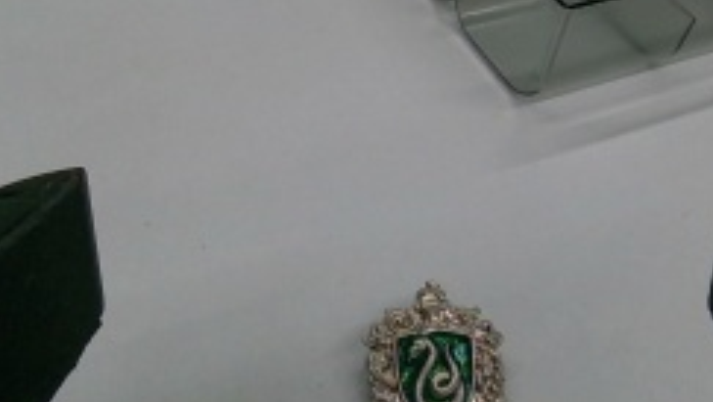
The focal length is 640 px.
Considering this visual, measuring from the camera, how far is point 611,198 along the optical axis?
0.201 m

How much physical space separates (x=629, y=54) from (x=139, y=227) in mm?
175

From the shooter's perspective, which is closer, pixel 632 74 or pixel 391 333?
pixel 391 333

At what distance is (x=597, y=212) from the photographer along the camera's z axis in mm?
198

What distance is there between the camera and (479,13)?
0.232 meters

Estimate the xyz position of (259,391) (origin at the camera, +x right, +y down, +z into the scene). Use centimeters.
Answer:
(-2.4, 4.7, 15.9)

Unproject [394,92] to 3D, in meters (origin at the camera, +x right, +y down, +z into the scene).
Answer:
(0.014, -0.039, 0.227)

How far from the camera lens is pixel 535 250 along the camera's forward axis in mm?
188

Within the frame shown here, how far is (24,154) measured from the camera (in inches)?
7.97

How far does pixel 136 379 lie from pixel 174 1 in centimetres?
15.8

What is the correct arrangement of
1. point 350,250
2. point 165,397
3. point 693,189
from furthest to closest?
point 693,189
point 350,250
point 165,397

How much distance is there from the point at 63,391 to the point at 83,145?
0.273ft

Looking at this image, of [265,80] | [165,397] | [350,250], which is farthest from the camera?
[265,80]

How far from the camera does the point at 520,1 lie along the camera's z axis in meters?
0.206

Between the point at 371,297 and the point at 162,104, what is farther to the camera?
the point at 162,104

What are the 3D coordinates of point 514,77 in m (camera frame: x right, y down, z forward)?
(0.056, -0.044, 0.225)

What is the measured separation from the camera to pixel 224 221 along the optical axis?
0.190 meters

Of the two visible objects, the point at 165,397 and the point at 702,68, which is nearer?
the point at 165,397

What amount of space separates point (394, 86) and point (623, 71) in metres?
0.085

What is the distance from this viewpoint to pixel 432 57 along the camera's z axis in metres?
0.240

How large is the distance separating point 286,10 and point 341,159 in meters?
0.083

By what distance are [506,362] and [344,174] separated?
0.248 feet

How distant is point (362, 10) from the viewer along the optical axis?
25.7 cm
